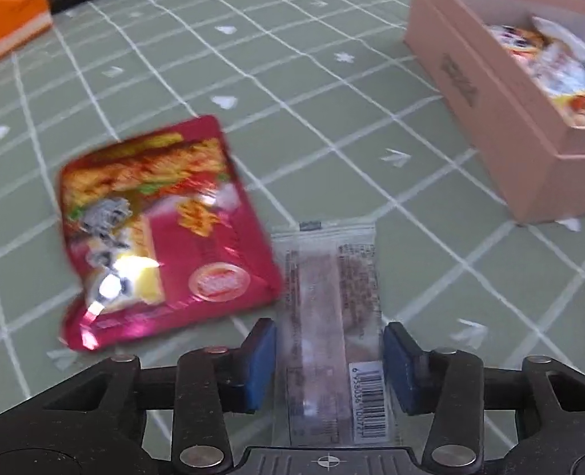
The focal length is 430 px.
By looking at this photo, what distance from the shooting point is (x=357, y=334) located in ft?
0.471

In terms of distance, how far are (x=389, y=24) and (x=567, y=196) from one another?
0.229 m

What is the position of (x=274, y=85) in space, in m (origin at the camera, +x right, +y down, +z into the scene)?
(-0.013, -0.101, 0.272)

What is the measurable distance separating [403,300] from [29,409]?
151mm

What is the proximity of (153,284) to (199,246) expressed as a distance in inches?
1.00

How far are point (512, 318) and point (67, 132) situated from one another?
11.01 inches

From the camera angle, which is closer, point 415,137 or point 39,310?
point 39,310

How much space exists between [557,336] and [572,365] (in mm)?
16

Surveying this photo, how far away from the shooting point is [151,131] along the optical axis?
24.6cm

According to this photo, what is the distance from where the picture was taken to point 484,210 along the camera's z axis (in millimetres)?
209

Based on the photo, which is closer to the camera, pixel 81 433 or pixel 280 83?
pixel 81 433

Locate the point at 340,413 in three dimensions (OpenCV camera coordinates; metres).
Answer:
(0.015, 0.058, 0.132)

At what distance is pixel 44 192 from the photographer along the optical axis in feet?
0.712

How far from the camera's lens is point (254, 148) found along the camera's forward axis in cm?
23.5

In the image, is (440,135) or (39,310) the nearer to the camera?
(39,310)

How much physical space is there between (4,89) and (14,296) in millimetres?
216

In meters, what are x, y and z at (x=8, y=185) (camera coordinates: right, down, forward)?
(-0.178, -0.031, 0.222)

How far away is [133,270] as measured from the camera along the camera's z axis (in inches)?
6.64

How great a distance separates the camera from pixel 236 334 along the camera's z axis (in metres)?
0.170

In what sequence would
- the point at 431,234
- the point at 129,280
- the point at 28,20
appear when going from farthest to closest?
the point at 28,20 > the point at 431,234 > the point at 129,280

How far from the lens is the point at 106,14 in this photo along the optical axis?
1.174ft

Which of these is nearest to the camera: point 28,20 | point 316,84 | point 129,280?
point 129,280

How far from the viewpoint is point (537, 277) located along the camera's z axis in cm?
18.4
